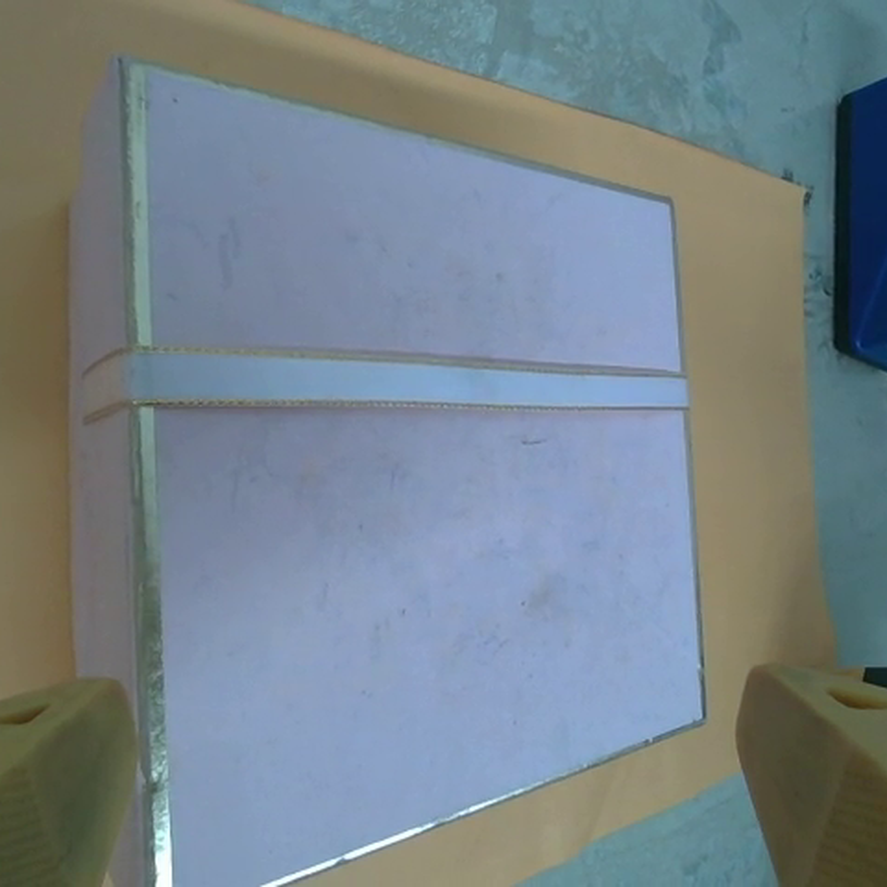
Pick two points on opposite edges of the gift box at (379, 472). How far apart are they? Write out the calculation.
Real span ≈ 14.6 cm
Endpoints: (360, 119), (399, 840)
Span in the image = sqrt((399 - 360)^2 + (840 - 119)^2) = 722 px
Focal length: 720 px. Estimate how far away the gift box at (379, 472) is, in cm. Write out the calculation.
Depth = focal length * real span / span in the image = 720 * 14.6 / 722 = 14.6 cm
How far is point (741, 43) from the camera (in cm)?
35.7
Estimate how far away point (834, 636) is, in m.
0.371
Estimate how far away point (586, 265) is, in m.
0.182
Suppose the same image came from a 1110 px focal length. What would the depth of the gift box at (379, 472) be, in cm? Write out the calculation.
Depth = focal length * real span / span in the image = 1110 * 14.6 / 722 = 22.4 cm
